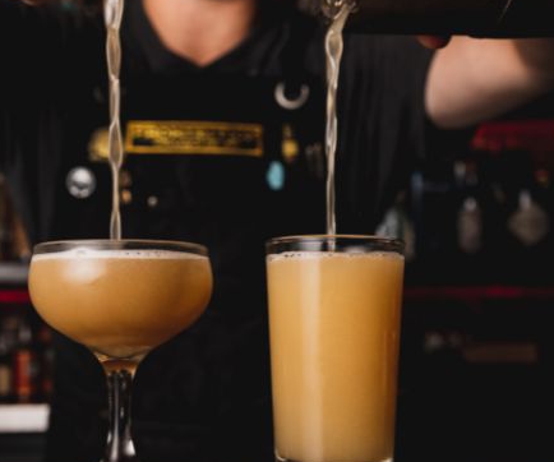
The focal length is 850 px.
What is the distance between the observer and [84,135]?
6.03 feet

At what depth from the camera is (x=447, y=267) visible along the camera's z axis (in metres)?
2.63

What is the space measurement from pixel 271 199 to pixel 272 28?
45cm

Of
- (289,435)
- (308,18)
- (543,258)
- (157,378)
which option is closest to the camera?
(289,435)

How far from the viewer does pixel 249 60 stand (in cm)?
195

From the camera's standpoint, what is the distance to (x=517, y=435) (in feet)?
8.28

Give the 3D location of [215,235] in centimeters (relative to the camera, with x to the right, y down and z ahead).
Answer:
(-13, 1, 179)

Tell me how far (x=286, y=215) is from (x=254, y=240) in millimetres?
100

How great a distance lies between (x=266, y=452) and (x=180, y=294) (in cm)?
83

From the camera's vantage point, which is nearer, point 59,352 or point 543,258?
point 59,352

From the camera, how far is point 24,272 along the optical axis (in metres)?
2.58

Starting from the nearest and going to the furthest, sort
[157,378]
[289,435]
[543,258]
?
[289,435], [157,378], [543,258]

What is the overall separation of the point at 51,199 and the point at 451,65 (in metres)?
0.90

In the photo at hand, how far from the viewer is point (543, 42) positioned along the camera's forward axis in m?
1.54

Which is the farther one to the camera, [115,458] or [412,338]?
[412,338]

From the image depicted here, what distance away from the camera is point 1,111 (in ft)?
5.96

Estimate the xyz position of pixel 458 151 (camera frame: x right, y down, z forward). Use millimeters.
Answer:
(418, -184, 1966)

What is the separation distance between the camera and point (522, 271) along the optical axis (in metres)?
2.65

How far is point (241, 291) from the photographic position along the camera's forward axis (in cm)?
176

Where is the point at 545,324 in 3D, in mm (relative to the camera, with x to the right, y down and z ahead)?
(945, 330, 3028)

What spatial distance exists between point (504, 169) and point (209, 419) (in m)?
1.76

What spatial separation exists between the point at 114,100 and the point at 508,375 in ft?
6.18

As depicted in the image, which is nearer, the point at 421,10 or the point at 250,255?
the point at 421,10
